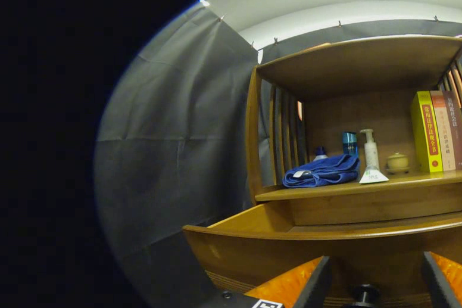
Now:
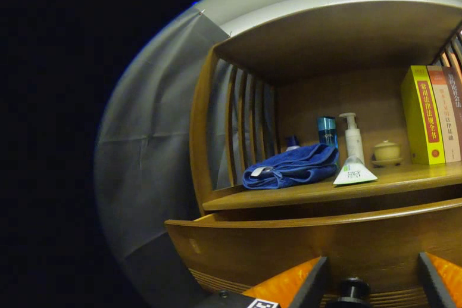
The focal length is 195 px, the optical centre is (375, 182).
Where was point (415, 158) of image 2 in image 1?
[421, 167]
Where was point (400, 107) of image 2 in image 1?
[409, 124]
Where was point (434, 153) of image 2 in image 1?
[434, 163]
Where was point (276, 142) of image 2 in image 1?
[306, 149]
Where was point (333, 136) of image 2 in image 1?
[354, 148]
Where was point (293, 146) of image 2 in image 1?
[321, 155]
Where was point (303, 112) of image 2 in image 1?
[330, 126]
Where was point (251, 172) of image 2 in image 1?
[293, 174]
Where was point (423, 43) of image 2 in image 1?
[428, 69]
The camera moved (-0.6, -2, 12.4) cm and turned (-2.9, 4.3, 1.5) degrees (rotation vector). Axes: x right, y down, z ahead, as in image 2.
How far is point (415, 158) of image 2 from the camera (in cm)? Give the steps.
Same point in image 1: (421, 167)
Lens distortion: small
Corrected for the turn = (421, 167) rotated by (2.9, -4.3, -1.5) degrees = (405, 156)
Disparity in x = 405 - 415 = -10 px
Pixels from centre = 405 - 375 = 30 px
Depth = (focal length * move right - pixels from centre * move ahead) / disparity = (195 * (-0.6) - 30 * 12.4) / (-10) = (-117 - 372) / (-10) = -489 / (-10) = 48.9 cm
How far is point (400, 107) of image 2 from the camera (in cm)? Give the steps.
Same point in image 1: (409, 124)
Lens distortion: too large to triangulate
Depth: about 51.8 cm
